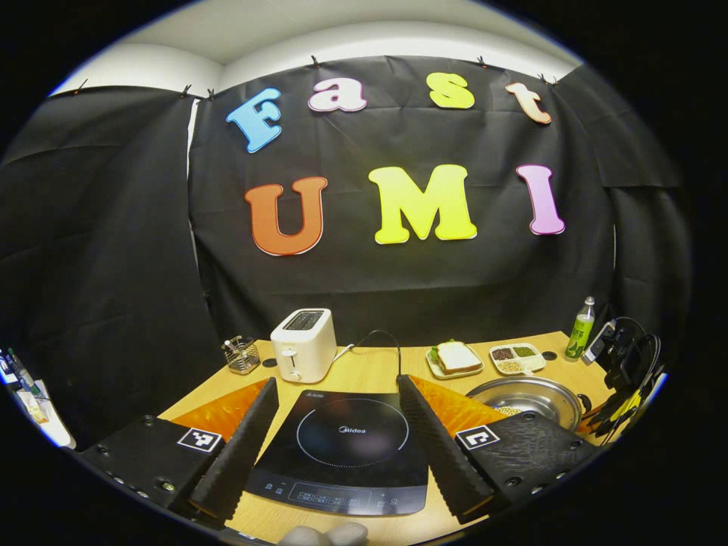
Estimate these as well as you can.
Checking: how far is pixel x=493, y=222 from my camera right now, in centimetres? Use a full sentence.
The depth of pixel x=493, y=222 is 69.0 centimetres.
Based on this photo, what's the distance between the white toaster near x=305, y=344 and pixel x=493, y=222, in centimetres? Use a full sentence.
A string stretched from the white toaster near x=305, y=344 to pixel x=493, y=222 would measure 68.3 centimetres.
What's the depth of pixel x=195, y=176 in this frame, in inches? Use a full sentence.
Pixel x=195, y=176 is at a depth of 28.4 inches.
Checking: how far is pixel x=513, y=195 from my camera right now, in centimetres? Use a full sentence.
The camera sees pixel x=513, y=195 at a depth of 66.2 centimetres.
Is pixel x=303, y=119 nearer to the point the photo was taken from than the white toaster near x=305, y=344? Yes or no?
No.
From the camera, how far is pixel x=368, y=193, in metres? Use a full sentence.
Pixel x=368, y=193 has a depth from the camera of 0.716 metres.
